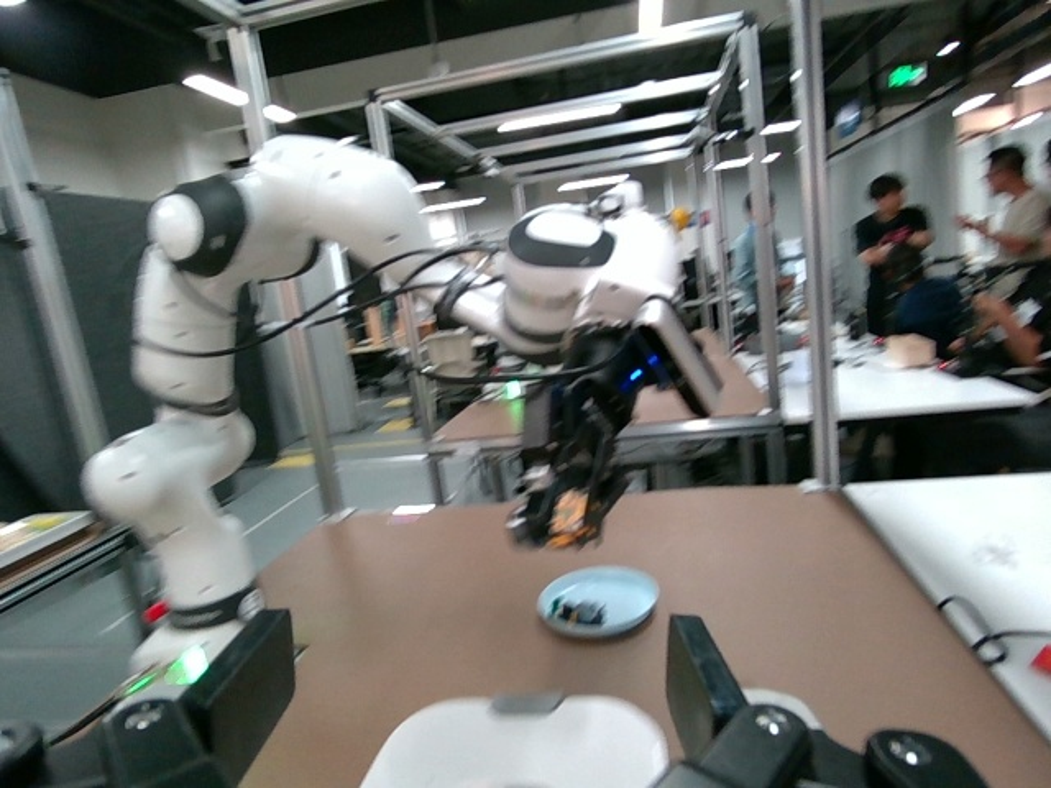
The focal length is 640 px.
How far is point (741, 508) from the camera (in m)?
1.319
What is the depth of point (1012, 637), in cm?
80.4
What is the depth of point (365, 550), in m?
1.353
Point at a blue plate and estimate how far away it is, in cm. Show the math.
Position in the image: (626, 591)
Endpoints: (537, 602), (656, 602)
Size in the image = 656 - 537 = 119 px
Actual size: about 18.4 cm
Distance from the camera = focal length * actual size / size in the image = 640 * 18.4 / 119 = 99.0 cm
